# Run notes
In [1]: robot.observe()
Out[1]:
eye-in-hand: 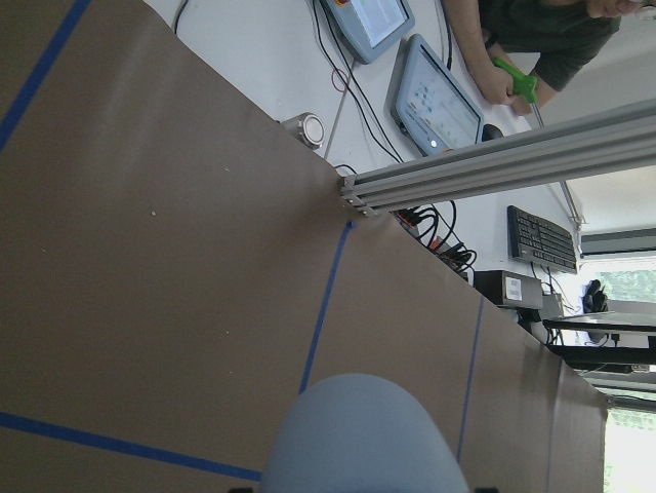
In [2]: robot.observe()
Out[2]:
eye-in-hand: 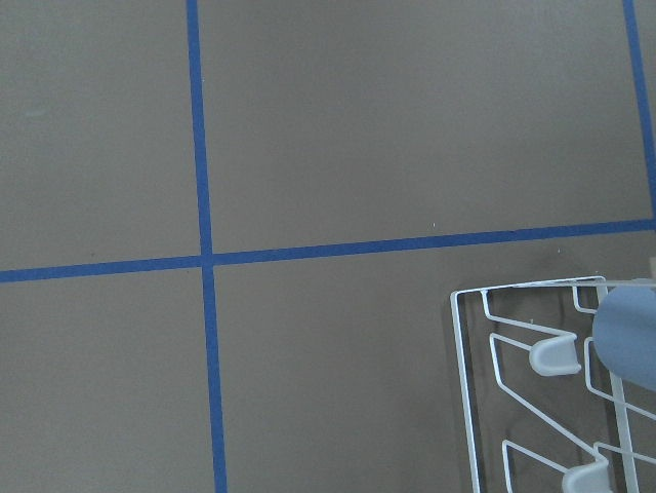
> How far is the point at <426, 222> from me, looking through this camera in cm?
Approximately 42.1 cm
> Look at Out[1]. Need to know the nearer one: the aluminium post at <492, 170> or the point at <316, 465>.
The point at <316, 465>
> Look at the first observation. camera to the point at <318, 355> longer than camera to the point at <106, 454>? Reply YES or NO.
YES
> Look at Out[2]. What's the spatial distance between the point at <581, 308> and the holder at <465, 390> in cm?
Approximately 12.4 cm
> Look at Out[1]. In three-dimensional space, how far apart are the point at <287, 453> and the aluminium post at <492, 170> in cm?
Approximately 45.5 cm
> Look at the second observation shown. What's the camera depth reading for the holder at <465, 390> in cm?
Approximately 40.7 cm
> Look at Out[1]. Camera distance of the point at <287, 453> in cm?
Approximately 15.0 cm
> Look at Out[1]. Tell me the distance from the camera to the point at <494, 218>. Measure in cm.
Approximately 126.7 cm
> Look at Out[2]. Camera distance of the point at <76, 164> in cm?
Approximately 41.9 cm
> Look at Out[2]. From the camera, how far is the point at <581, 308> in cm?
Approximately 41.2 cm
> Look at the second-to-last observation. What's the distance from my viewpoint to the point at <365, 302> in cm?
Approximately 69.9 cm
